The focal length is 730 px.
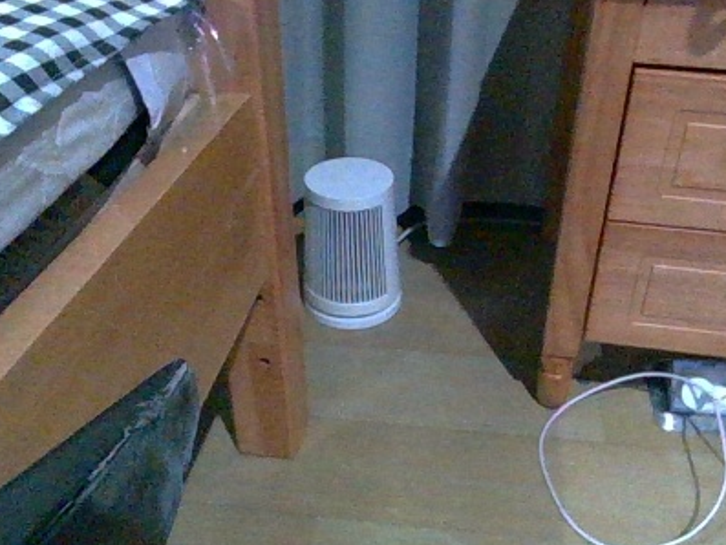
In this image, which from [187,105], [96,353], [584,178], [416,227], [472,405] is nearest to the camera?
[96,353]

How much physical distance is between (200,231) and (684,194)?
0.432m

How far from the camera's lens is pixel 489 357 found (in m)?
0.915

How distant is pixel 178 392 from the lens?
9.6 centimetres

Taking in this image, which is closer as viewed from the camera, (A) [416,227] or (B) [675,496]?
(B) [675,496]

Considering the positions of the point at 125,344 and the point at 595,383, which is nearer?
the point at 125,344

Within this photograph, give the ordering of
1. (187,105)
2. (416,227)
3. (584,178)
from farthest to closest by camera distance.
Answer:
(416,227) → (584,178) → (187,105)

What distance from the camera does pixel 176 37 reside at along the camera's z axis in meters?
0.444

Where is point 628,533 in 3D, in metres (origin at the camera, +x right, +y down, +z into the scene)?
(0.259, 0.255, 0.704)

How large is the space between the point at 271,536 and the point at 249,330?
0.208 meters

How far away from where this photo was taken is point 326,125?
3.320ft

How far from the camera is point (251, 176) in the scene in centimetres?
54.0

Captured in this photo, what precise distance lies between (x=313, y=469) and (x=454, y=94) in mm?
500

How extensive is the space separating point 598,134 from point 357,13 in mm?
393

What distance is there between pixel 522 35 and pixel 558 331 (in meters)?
0.403

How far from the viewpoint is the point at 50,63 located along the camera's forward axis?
1.102 ft

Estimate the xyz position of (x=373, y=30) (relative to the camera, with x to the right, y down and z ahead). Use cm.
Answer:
(1.4, -29.9, 88.9)

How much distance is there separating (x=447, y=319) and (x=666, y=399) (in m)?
0.293

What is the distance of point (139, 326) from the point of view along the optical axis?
0.380 metres

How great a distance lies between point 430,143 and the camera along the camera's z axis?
1005 mm

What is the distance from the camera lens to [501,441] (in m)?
0.807

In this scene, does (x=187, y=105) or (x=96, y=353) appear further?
(x=187, y=105)

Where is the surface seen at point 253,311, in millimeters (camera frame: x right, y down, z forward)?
(-96, 34, 656)
